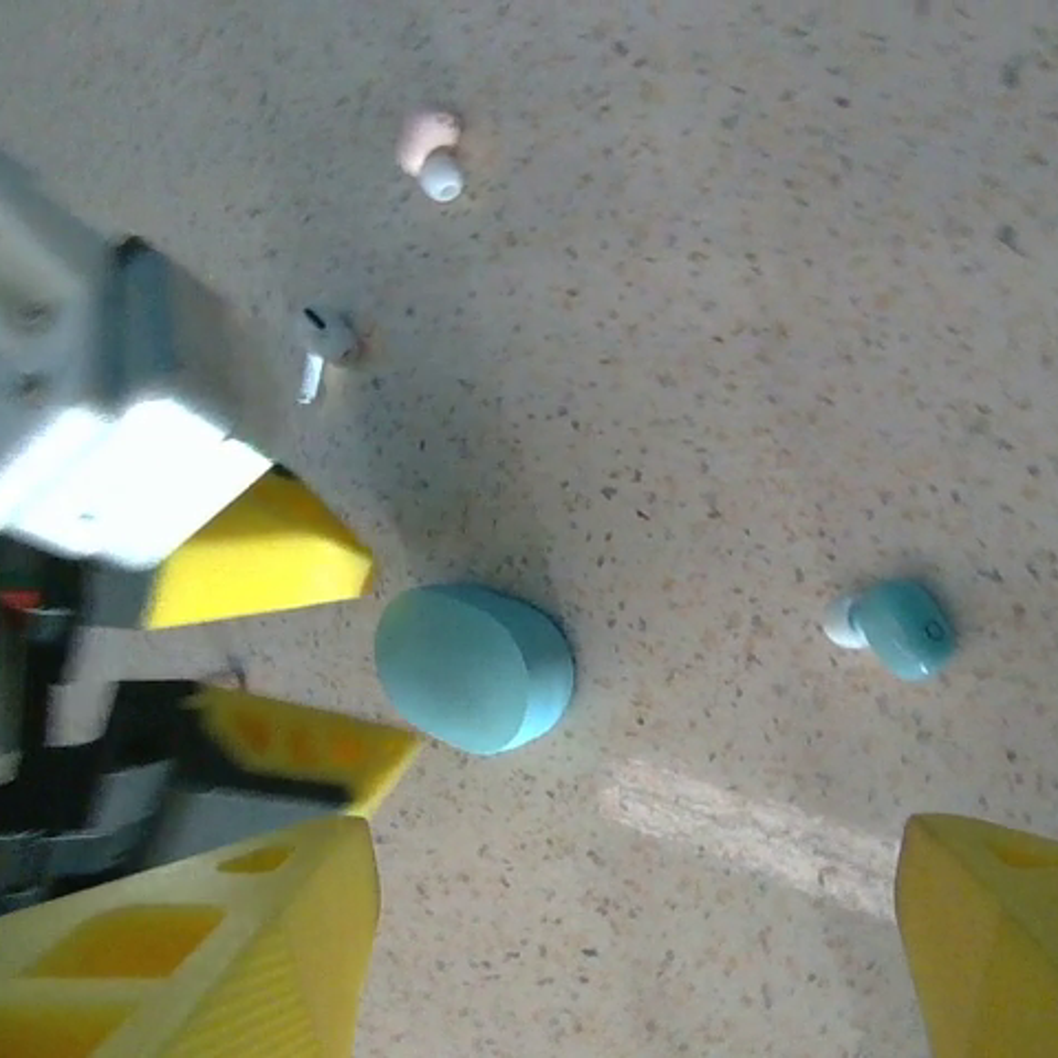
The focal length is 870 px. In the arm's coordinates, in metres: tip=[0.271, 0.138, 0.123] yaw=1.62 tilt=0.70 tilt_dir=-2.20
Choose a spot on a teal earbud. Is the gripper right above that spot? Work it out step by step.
Teal earbud: pixel (895, 627)
Where the gripper would land: (908, 685)
Error right in the image ≈ -0.002 m
Error up in the image ≈ 0.012 m
Image right, in the arm's axes = (cos(yaw), sin(yaw)) = (cos(1.62), sin(1.62)) = (-0.049, 0.999)
Image up, in the arm's axes = (-sin(yaw), cos(yaw)) = (-0.999, -0.049)
Move = error right × image right + error up × image up = -0.002 × (-0.049, 0.999) + 0.012 × (-0.999, -0.049) = (-0.012, -0.003) m
Goal = tip + move = (0.271, 0.138) + (-0.012, -0.003) = (0.259, 0.135) m
Distance to move = √((-0.012)² + (-0.003)²) = 0.012 m
Lined up (within 0.02 m)? 0.012 < 0.02, so yes
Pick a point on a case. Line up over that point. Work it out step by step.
Case: pixel (472, 666)
Where the gripper would land: (908, 685)
Error right in the image ≈ -0.109 m
Error up in the image ≈ -0.005 m, after correcting for the viewing angle (in raw pixels, the point is above the landing spot)
Image right, in the arm's axes = (cos(yaw), sin(yaw)) = (cos(1.62), sin(1.62)) = (-0.049, 0.999)
Image up, in the arm's axes = (-sin(yaw), cos(yaw)) = (-0.999, -0.049)
Move = error right × image right + error up × image up = -0.109 × (-0.049, 0.999) + (-0.005) × (-0.999, -0.049) = (0.010, -0.109) m
Goal = tip + move = (0.271, 0.138) + (0.010, -0.109) = (0.281, 0.029) m
Distance to move = √(0.010² + (-0.109)²) = 0.109 m
Lined up to begin with (within 0.02 m)? 0.109 ≥ 0.02, so no
